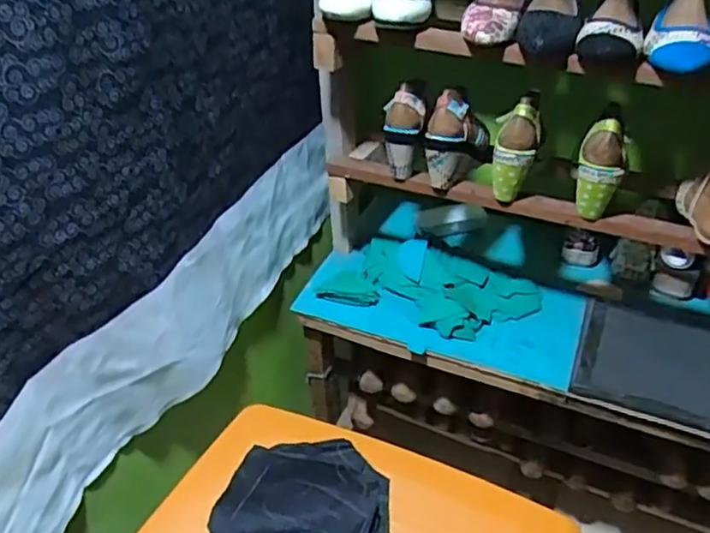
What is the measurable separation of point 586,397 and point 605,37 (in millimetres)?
569

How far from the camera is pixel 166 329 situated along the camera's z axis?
95.2 centimetres

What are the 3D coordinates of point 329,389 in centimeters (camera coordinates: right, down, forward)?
(-5.7, 27.2, 144.3)

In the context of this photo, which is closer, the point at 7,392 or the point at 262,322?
the point at 7,392

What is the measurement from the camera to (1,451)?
739 millimetres

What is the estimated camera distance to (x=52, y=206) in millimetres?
720

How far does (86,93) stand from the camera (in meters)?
0.72

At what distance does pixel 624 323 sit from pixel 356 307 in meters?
0.49

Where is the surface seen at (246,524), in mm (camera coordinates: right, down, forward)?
(-128, 303, 765)

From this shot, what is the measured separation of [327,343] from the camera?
4.391 feet

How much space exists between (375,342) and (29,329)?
2.036 feet

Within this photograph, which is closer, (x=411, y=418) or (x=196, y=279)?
(x=196, y=279)

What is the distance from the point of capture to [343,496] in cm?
78.3

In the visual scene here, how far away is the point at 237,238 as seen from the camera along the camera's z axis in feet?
3.55

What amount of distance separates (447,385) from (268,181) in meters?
0.52

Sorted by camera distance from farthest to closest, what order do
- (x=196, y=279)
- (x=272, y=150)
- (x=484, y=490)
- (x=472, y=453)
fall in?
(x=472, y=453)
(x=272, y=150)
(x=196, y=279)
(x=484, y=490)

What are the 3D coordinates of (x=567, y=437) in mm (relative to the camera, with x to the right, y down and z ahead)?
(404, 325, 1241)

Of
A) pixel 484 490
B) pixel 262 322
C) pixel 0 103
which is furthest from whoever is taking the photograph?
pixel 262 322

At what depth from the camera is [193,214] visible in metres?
0.96

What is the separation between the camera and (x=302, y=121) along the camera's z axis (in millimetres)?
1196

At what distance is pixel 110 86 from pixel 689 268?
3.330ft

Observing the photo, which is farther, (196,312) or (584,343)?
(584,343)

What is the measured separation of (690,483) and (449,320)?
52.0 centimetres
